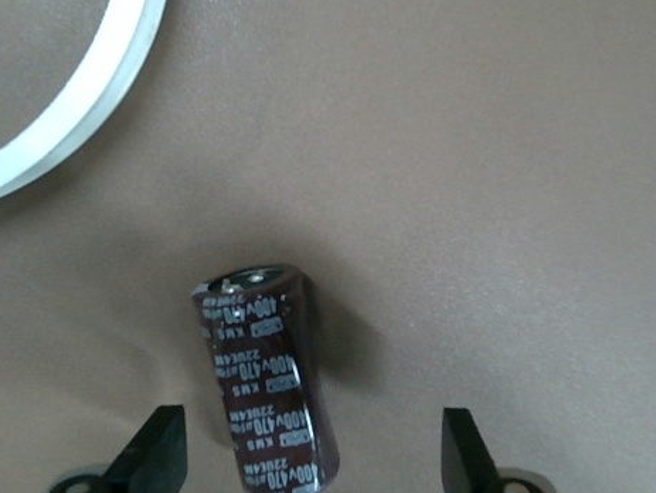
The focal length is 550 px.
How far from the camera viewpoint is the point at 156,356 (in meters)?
0.17

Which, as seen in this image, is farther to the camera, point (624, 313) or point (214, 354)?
point (624, 313)

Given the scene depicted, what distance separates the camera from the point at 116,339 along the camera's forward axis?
165mm

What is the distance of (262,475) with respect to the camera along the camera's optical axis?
0.504 feet

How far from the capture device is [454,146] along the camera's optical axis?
167 mm

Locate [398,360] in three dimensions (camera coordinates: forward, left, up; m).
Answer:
(0.178, -0.023, -0.037)

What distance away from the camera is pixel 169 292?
16.4 cm

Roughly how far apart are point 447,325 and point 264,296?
0.07 meters

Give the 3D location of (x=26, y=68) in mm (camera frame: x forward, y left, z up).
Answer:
(147, 80, 47)

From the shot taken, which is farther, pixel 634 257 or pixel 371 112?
pixel 634 257

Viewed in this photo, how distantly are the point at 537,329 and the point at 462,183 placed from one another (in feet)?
0.19

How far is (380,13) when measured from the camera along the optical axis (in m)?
0.16

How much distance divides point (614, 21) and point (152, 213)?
15.2cm

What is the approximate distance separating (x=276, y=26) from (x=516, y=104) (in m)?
0.08

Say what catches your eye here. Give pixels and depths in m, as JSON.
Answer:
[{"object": "capacitor", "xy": [264, 383], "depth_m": 0.148}]

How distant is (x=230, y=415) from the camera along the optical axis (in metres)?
0.15

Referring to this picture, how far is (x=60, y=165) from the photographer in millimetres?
153

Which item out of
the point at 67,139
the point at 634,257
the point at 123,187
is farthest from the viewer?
the point at 634,257
